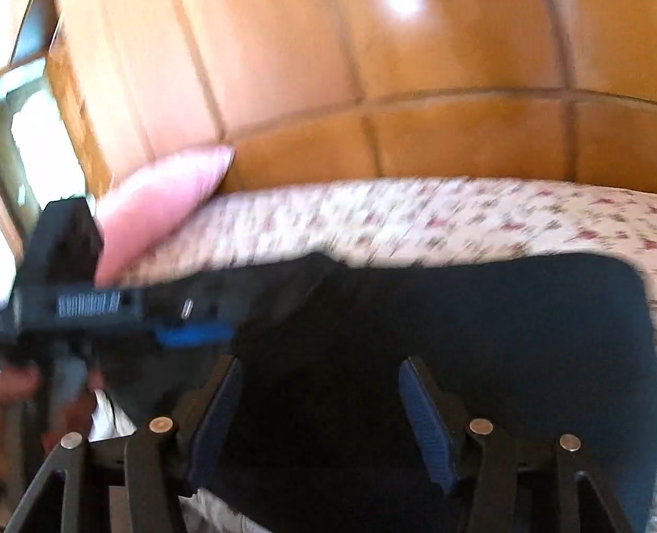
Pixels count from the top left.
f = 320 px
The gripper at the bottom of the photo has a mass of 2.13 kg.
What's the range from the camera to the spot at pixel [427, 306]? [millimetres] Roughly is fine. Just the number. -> 270
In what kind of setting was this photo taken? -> It was taken indoors at a bed, apparently in a bedroom.
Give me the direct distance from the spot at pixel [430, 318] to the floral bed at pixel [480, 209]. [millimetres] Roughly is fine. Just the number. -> 263
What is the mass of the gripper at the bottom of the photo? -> 2.13 kg
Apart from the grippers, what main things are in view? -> Black cloth, pink pillow, floral bedding, wooden panelling
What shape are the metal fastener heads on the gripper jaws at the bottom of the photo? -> The fastener heads are round.
